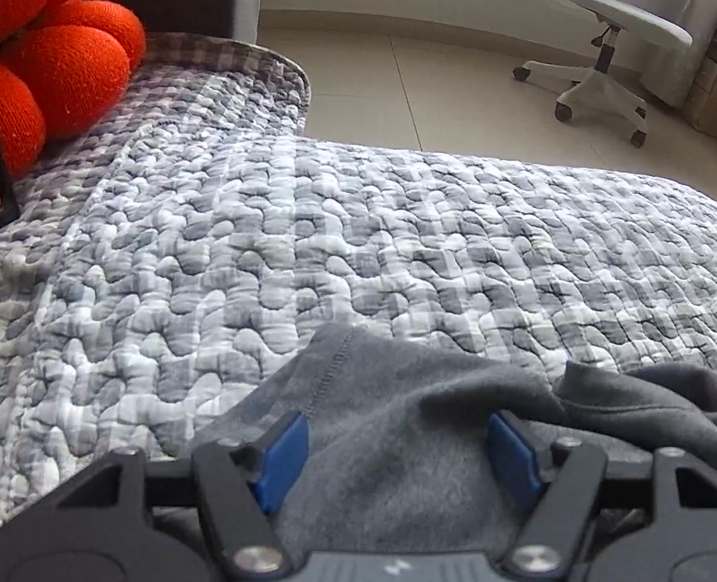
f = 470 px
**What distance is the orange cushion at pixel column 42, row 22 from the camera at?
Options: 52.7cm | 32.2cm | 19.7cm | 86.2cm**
32.2cm

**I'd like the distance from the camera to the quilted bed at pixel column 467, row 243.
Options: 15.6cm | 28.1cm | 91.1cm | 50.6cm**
28.1cm

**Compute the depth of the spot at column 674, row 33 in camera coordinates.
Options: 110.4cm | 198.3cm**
110.4cm

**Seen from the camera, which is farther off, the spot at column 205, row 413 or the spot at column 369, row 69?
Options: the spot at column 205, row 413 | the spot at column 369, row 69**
the spot at column 369, row 69

